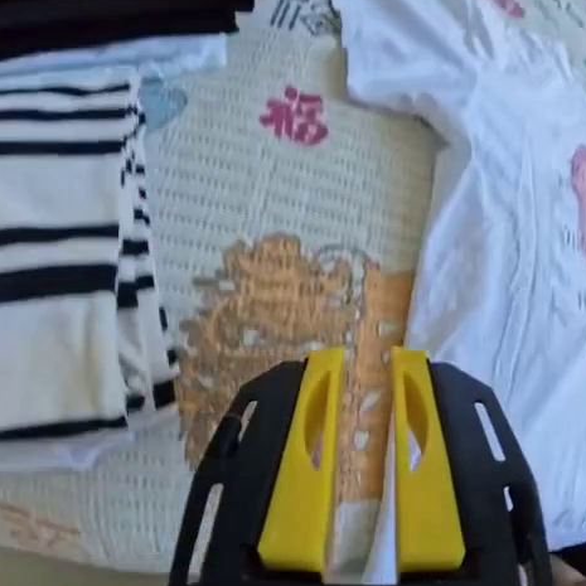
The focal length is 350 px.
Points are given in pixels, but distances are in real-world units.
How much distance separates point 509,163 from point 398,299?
184mm

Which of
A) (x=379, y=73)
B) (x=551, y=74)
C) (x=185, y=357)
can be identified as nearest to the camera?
(x=185, y=357)

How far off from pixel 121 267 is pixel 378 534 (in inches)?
8.71

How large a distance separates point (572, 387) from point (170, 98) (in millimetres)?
424

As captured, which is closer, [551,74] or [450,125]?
[450,125]

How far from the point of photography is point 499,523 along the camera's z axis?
52 millimetres

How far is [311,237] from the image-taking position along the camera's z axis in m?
0.235

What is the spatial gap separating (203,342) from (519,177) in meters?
0.306

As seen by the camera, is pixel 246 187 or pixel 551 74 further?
pixel 551 74

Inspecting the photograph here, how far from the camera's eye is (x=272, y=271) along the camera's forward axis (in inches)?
8.87

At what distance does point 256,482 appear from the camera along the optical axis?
72mm

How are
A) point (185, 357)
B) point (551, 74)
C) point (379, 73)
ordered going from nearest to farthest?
point (185, 357)
point (379, 73)
point (551, 74)

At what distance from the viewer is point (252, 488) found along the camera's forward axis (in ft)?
0.232

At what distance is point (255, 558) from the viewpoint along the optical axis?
58 mm

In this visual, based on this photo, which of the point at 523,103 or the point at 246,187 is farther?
the point at 523,103

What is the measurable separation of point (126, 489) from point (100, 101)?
7.67 inches

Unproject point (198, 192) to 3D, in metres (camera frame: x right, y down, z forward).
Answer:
(-0.061, -0.064, 0.223)

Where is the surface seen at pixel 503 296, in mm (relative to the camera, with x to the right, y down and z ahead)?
(169, -1, 253)

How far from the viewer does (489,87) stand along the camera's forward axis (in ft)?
0.967

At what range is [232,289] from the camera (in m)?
0.218

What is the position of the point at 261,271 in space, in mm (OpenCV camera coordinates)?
(-20, -13, 223)

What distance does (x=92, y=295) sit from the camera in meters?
0.131

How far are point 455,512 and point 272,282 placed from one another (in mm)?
180
